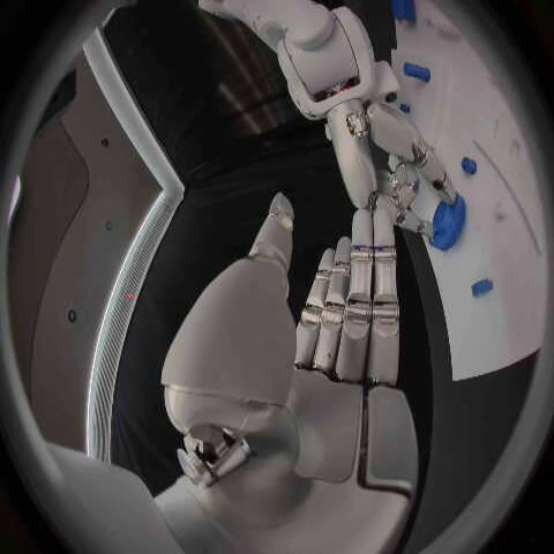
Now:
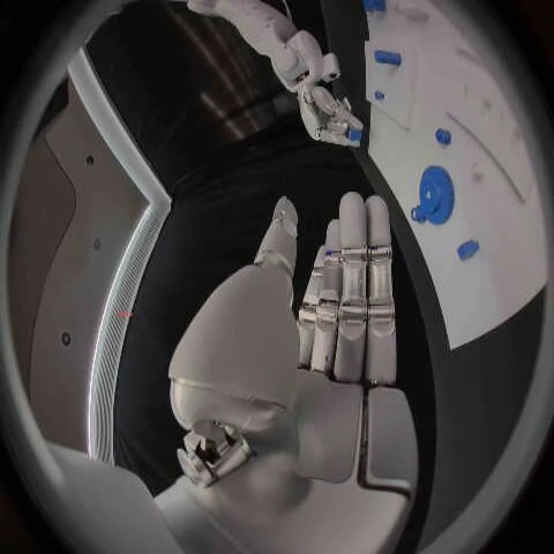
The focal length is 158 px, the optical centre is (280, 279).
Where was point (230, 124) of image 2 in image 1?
[247, 117]
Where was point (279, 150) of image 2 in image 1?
[296, 148]
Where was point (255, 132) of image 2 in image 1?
[272, 128]
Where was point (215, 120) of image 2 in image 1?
[232, 112]
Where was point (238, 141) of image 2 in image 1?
[255, 135]
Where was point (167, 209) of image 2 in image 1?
[180, 197]
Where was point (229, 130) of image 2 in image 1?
[246, 124]
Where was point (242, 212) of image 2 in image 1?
[255, 208]
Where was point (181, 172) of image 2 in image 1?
[196, 161]
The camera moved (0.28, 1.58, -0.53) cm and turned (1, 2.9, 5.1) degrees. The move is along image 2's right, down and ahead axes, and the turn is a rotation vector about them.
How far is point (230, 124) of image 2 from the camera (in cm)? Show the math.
Match in image 1: (247, 117)
Lens distortion: too large to triangulate
Depth by eye ≈ 107.1 cm
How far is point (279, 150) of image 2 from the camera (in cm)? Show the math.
Match in image 1: (296, 148)
Lens distortion: too large to triangulate
Depth by eye ≈ 126.4 cm
